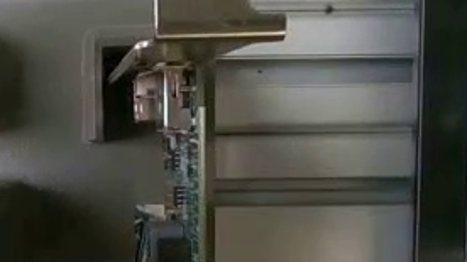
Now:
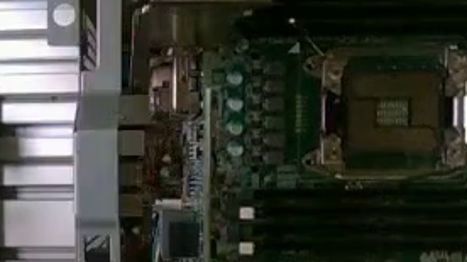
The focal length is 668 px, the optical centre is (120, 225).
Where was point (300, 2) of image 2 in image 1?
out of view
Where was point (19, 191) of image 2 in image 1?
[255, 191]
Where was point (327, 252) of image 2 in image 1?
out of view
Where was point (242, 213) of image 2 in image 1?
out of view
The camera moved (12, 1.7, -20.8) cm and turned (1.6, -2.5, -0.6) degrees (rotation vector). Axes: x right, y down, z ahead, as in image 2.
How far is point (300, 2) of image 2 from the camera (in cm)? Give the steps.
Match in image 1: out of view, so can't triangulate
Estimated depth ≈ 38.5 cm
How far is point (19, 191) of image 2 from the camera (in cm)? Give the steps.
Match in image 1: (255, 191)
Lens distortion: small
Corrected for the turn = (255, 191) rotated by (-1.6, 2.5, 0.6) degrees = (286, 211)
Parallax in x = 286 - 19 = 267 px
Pixels from centre = 286 - 120 = 166 px
Depth = (focal length × move right - pixels from centre × move ahead) / parallax = (668 × 12 - 166 × (-20.8)) / 267 = (8016 - (-3452.8)) / 267 = 11468.8 / 267 = 43.0 cm
